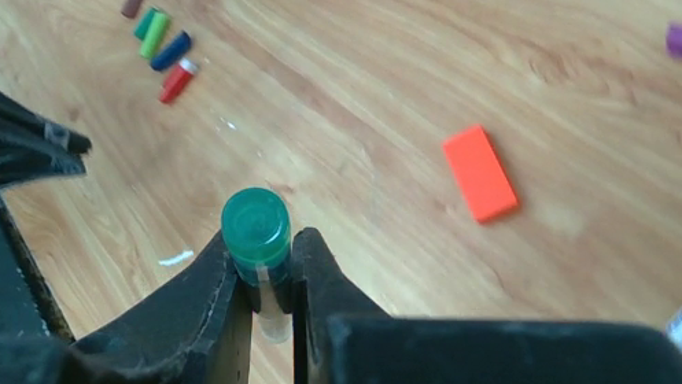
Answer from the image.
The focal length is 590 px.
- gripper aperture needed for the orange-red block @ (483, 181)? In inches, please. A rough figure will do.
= 1
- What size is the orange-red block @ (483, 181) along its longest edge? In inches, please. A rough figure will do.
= 2
